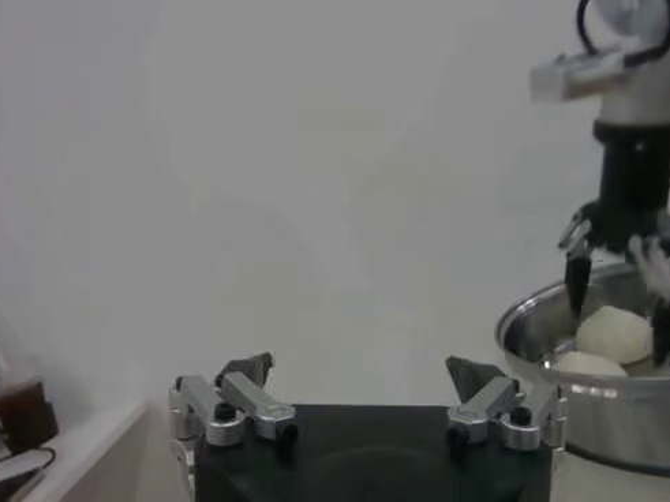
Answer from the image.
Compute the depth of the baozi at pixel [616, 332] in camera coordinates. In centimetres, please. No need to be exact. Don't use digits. Forty-five centimetres.
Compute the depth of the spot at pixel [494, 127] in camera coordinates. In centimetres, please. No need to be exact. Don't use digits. Sixty-four centimetres.
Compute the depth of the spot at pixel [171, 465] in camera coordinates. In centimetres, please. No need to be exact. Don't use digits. Seventy-four centimetres.
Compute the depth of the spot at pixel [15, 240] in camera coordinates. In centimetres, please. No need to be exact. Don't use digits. Seventy centimetres.
